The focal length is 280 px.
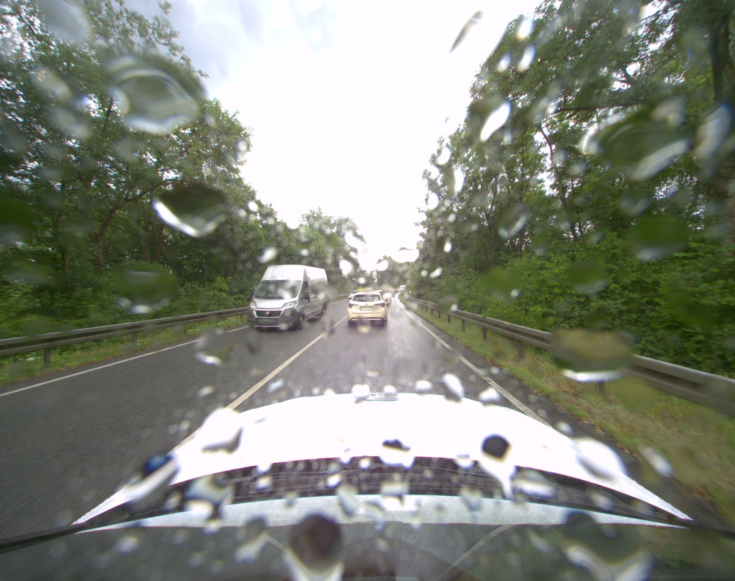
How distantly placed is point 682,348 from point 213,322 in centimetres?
1621

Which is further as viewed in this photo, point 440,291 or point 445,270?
point 445,270

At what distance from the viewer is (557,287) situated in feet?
23.3

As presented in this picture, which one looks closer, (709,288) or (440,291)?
(709,288)

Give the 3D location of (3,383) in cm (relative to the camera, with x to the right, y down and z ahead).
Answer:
(-636, 161, 474)

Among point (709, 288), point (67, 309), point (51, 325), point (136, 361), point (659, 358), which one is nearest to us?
point (709, 288)

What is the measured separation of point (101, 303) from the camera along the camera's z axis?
9.12 metres

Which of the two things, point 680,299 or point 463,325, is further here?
point 463,325

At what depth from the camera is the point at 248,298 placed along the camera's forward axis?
20497 mm

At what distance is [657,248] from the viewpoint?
696 centimetres

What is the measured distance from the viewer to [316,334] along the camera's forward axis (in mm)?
9636

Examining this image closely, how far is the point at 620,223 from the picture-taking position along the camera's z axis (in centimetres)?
947

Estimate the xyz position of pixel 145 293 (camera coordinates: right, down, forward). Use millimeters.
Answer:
(-9733, 201, 11753)

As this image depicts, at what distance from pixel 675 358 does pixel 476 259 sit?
18371 millimetres

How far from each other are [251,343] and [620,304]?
930 cm

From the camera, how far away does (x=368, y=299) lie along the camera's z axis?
11973 millimetres

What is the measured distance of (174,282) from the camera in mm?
14364

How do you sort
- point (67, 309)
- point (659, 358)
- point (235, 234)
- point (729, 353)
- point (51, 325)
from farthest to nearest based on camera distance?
point (235, 234) → point (67, 309) → point (51, 325) → point (659, 358) → point (729, 353)

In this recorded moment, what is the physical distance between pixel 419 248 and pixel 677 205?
23446 mm

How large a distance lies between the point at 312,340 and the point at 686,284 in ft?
27.2

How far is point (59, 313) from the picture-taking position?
335 inches

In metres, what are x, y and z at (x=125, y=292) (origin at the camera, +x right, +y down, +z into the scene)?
(-9.97, 0.14, 11.08)

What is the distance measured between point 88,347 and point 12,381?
3.93 meters
